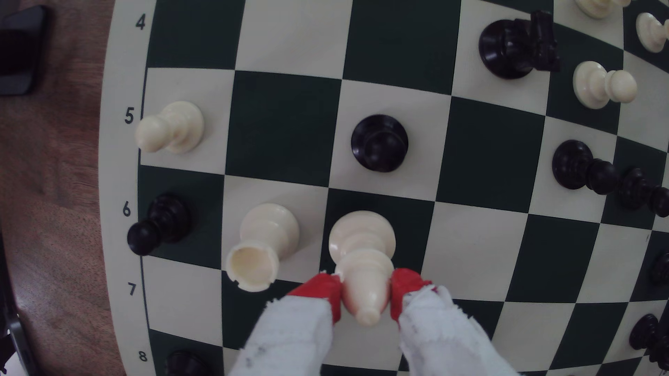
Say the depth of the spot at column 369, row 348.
The spot at column 369, row 348 sits about 16.2 cm away.
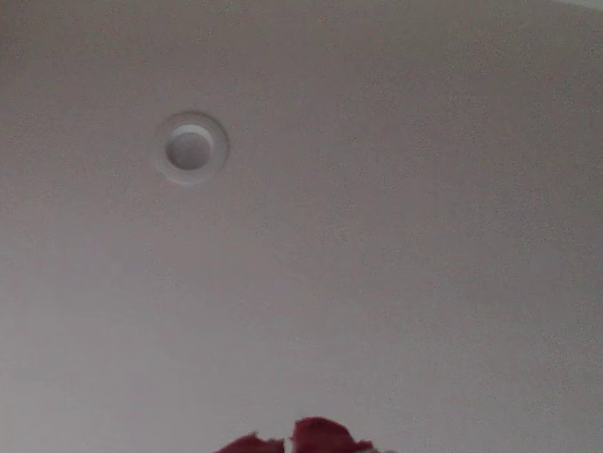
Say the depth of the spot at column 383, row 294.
The spot at column 383, row 294 sits about 65.2 cm away.
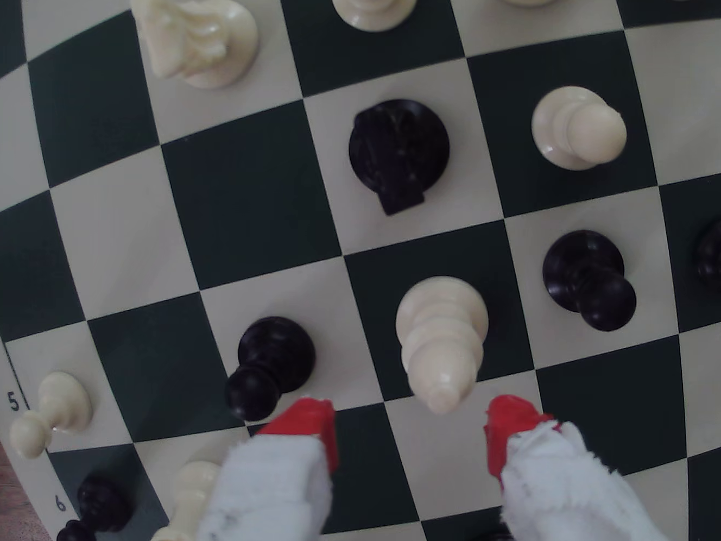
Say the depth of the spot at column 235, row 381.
The spot at column 235, row 381 sits about 13.5 cm away.
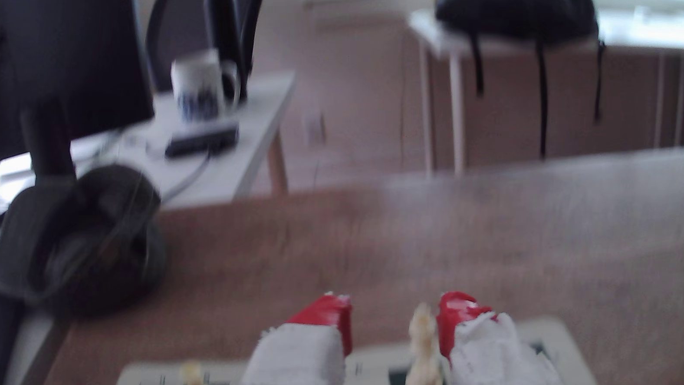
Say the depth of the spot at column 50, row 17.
The spot at column 50, row 17 sits about 46.9 cm away.
